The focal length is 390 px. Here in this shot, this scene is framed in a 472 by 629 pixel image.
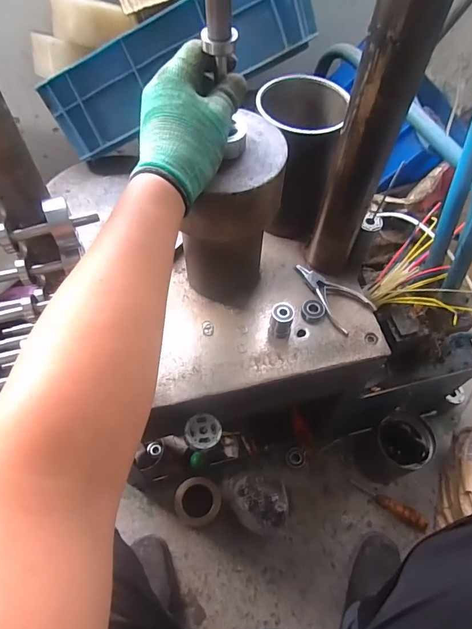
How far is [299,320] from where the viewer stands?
586 millimetres

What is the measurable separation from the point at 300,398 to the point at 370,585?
39.3cm

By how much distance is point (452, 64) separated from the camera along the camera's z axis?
3.481 ft

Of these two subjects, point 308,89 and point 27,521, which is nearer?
point 27,521

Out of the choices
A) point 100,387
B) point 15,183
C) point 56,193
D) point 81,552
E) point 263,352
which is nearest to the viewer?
point 81,552

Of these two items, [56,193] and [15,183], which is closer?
[15,183]

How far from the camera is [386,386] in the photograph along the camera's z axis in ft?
2.387

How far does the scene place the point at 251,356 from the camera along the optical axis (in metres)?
0.547

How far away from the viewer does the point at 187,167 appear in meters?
0.355

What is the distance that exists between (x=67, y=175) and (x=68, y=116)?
9.2 centimetres

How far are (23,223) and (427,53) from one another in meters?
0.431

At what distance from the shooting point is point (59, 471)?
7.86 inches

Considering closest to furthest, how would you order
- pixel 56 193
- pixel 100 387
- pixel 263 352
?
1. pixel 100 387
2. pixel 263 352
3. pixel 56 193

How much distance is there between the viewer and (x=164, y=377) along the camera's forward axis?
20.85 inches

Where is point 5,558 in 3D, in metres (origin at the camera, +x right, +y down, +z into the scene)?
(-0.106, 0.114, 0.170)

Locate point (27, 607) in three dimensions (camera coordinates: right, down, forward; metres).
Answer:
(-0.093, 0.132, 0.162)

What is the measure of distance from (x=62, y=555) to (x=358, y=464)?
32.19 inches

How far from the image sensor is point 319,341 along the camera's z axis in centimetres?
56.6

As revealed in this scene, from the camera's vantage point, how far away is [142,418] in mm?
271

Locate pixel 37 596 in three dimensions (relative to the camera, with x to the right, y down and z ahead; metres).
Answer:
(-0.091, 0.131, 0.167)

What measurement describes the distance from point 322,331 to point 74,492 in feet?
1.427

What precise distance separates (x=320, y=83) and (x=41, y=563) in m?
0.643
